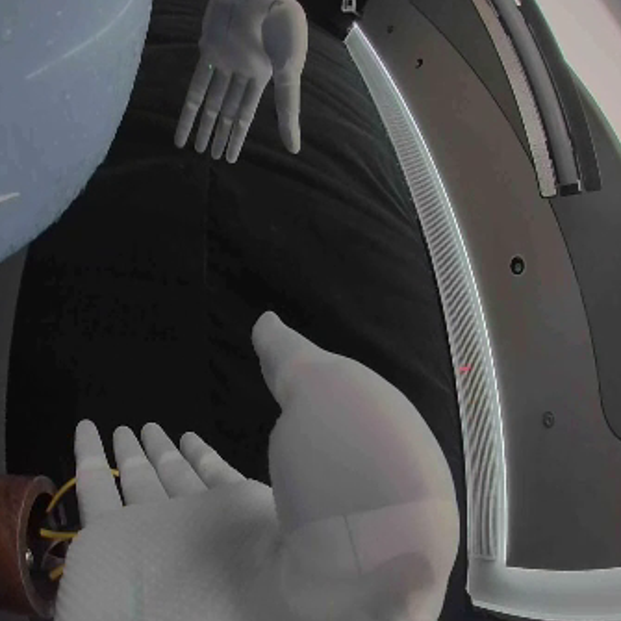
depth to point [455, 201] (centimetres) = 139.4
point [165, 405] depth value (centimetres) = 47.9
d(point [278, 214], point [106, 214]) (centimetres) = 54.7
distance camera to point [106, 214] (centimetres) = 50.6
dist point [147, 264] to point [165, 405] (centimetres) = 29.0
